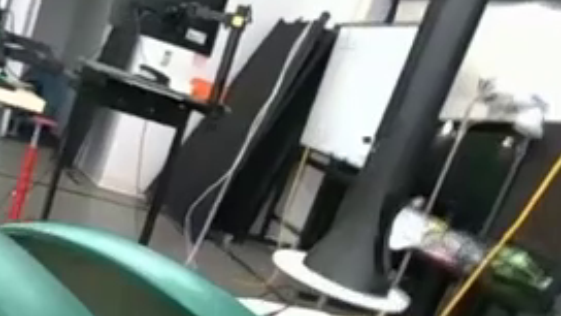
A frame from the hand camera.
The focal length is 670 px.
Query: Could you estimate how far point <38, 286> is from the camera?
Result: 0.09m
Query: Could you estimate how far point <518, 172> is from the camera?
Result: 3.95m
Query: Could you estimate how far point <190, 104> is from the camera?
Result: 3.00m
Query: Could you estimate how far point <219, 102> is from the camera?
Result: 2.96m
